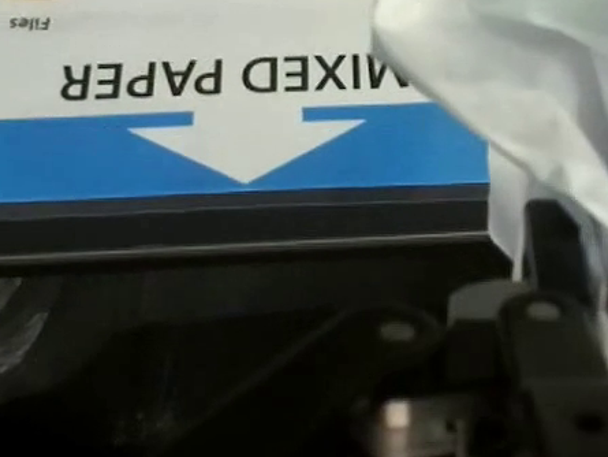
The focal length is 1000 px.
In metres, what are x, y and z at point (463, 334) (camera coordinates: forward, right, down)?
(0.127, 0.020, 0.013)

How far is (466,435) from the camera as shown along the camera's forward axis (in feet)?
0.389

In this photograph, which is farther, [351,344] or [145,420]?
[145,420]

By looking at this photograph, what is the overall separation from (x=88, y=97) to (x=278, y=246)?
107 mm

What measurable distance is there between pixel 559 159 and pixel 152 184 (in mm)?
284

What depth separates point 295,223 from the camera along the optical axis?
0.398m

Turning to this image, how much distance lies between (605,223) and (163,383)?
633mm

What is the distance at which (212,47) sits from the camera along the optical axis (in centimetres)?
43.5

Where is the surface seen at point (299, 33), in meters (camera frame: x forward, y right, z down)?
(0.434, -0.002, -0.085)

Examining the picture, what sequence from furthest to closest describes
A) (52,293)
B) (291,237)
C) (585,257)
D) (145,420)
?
(145,420)
(52,293)
(291,237)
(585,257)

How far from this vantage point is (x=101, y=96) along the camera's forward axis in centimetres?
42.8

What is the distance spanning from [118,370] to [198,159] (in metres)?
0.353

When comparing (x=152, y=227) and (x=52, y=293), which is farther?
(x=52, y=293)

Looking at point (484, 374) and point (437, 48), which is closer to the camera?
point (484, 374)

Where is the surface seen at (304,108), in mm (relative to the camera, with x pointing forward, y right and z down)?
(419, 0, -50)

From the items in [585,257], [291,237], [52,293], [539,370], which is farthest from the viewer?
[52,293]

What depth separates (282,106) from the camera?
0.420 meters

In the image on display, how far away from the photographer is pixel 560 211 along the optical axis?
150 millimetres

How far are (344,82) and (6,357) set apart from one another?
0.267 metres

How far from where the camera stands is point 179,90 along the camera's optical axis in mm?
427

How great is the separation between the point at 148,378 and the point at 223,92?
0.368m

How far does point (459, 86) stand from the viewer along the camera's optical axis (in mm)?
148

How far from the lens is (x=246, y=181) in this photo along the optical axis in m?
0.407
